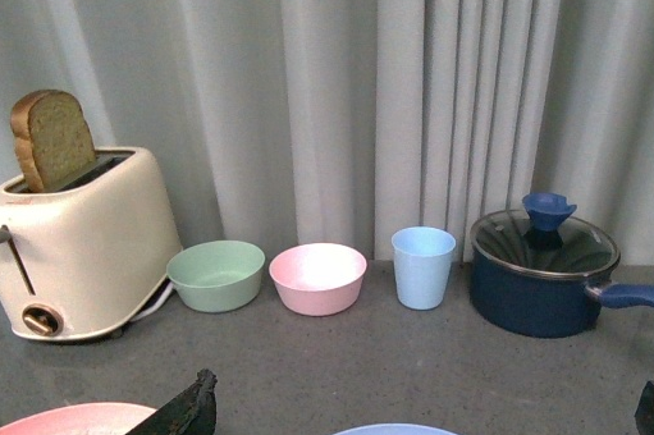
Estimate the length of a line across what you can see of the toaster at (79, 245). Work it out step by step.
Physical size ~ 15.7 cm
Edge pixels: (60, 187), (109, 332)
Size in pixels = sqrt((109 - 60)**2 + (332 - 187)**2) = 153 px
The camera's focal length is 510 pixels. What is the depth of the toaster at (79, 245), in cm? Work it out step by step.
Depth = focal length * physical size / size in pixels = 510 * 15.7 / 153 = 52.3 cm
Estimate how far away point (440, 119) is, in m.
0.615
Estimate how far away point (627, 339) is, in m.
0.571
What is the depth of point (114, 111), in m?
0.620
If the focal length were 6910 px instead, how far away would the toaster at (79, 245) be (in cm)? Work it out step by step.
Depth = focal length * physical size / size in pixels = 6910 * 15.7 / 153 = 709.1 cm
